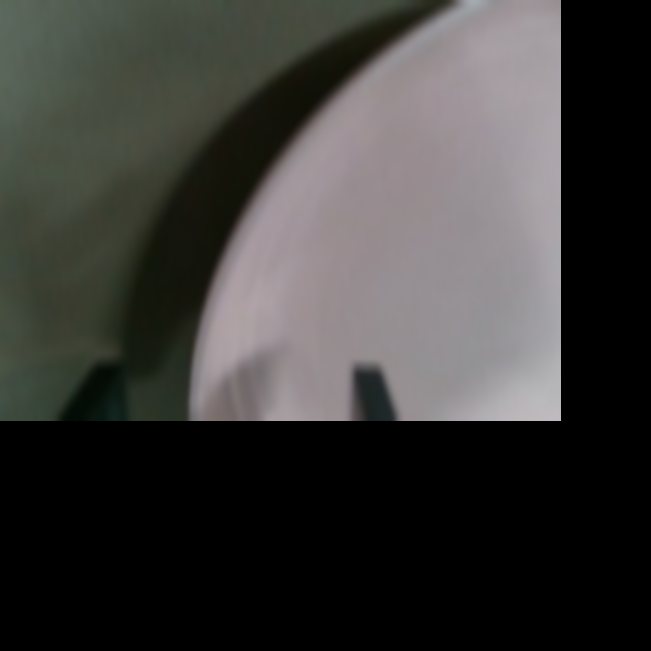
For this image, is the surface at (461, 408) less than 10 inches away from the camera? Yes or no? yes
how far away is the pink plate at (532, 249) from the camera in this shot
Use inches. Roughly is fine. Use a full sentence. As far as I can tell, the pink plate at (532, 249) is 7 inches from the camera.
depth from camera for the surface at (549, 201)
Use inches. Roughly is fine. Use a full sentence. The range from the camera to the surface at (549, 201) is 7 inches.
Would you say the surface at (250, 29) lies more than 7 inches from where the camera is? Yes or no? no
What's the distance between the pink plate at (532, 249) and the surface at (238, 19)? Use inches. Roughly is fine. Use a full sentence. The distance from the pink plate at (532, 249) to the surface at (238, 19) is 4 inches.
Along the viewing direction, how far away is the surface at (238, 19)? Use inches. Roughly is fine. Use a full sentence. The surface at (238, 19) appears at a camera distance of 5 inches.
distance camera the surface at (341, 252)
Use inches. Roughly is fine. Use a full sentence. The distance from the camera to the surface at (341, 252) is 7 inches.
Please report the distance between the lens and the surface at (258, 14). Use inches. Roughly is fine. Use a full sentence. The range from the camera to the surface at (258, 14) is 5 inches.
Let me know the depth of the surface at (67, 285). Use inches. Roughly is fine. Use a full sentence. As far as I can tell, the surface at (67, 285) is 6 inches from the camera.
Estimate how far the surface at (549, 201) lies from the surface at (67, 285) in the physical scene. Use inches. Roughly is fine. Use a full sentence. The 3D distance between the surface at (67, 285) and the surface at (549, 201) comes to 5 inches.
